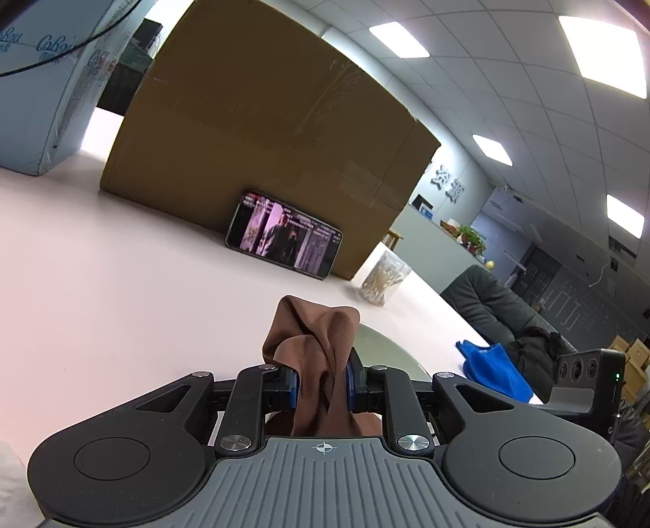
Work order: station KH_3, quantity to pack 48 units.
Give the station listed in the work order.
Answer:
KH_3
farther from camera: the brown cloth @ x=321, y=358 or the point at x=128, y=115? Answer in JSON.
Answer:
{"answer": "point at x=128, y=115"}
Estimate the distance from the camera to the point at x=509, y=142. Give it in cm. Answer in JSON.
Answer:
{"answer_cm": 338.7}
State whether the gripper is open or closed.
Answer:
Closed on a brown cloth
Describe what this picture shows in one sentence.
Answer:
A black and grey gripper holds a brown cloth over a white table, with a phone propped against a large cardboard box and an office-like room in the background.
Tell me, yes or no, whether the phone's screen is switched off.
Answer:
No, the phone's screen is lit and showing an image.
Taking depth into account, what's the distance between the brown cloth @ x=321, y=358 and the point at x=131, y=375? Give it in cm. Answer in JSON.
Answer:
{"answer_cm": 11.4}
